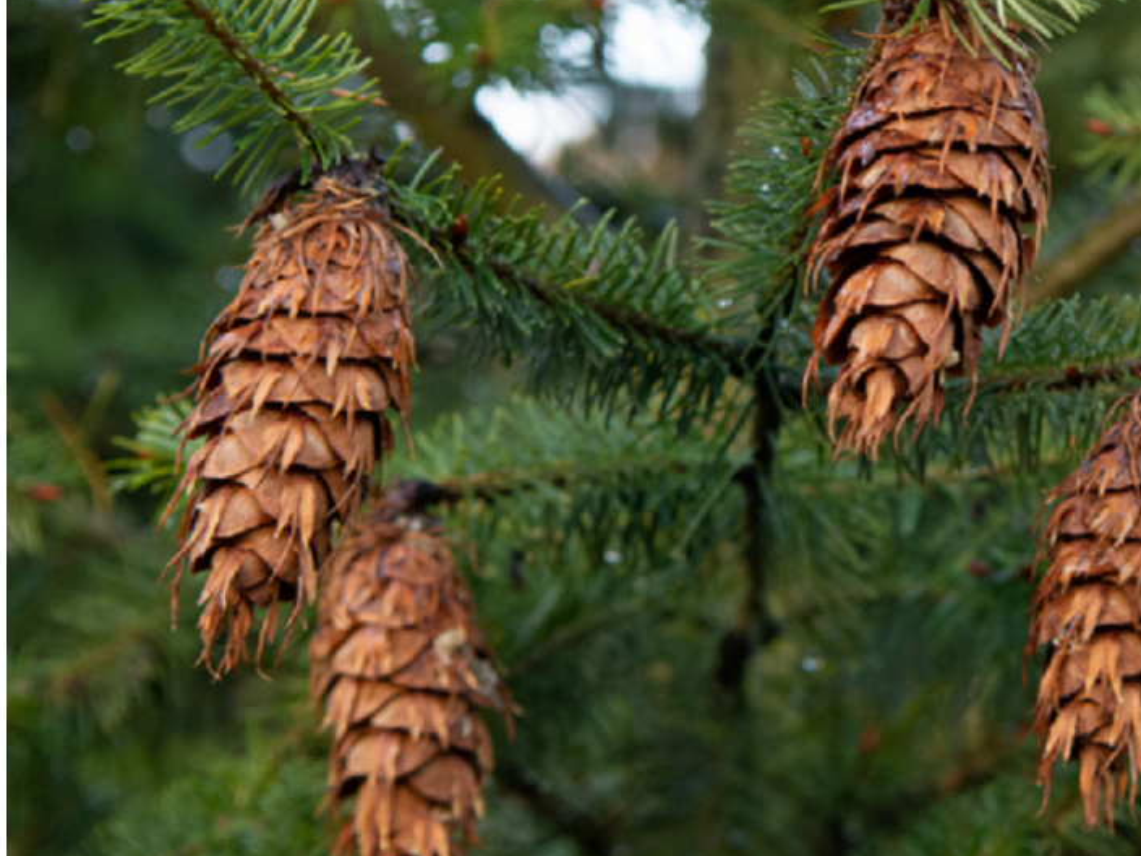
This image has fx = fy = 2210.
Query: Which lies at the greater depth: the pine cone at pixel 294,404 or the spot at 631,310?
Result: The spot at 631,310
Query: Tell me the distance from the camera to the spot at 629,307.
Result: 373 mm
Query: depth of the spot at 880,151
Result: 319 mm
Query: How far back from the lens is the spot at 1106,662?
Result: 329 mm
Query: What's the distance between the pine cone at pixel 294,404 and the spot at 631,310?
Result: 75 mm
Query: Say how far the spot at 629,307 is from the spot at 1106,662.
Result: 98 mm
